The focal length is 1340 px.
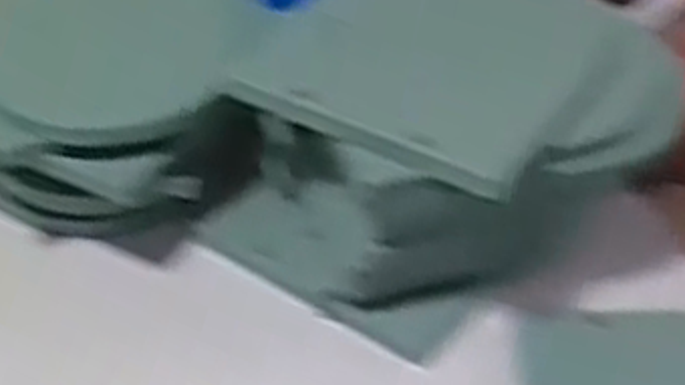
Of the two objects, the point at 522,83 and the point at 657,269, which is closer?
the point at 522,83

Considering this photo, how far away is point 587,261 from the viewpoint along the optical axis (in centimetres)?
73.0

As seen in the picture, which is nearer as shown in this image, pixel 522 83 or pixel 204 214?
pixel 522 83

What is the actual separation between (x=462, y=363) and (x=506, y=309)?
0.043 m

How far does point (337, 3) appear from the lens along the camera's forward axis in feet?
2.265

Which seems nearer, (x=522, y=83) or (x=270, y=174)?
(x=522, y=83)

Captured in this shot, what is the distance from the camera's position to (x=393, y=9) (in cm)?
67.8

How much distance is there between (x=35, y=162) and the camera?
666 millimetres

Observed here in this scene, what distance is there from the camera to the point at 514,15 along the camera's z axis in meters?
0.664

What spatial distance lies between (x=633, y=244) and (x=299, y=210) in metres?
0.182

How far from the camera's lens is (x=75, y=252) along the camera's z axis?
0.724 m

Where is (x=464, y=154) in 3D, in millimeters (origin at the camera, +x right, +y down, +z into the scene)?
(54, -17, 606)

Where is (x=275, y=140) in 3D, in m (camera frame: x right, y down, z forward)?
(-0.037, -0.029, 0.744)

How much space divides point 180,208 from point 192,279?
0.153ft

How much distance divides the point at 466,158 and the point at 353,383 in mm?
135

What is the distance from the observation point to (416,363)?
0.677m

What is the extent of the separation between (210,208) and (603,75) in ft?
0.730

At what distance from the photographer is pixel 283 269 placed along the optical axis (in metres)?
0.709

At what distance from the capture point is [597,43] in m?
0.675

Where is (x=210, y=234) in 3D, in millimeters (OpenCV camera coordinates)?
(-72, 23, 733)

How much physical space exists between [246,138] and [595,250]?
200 mm
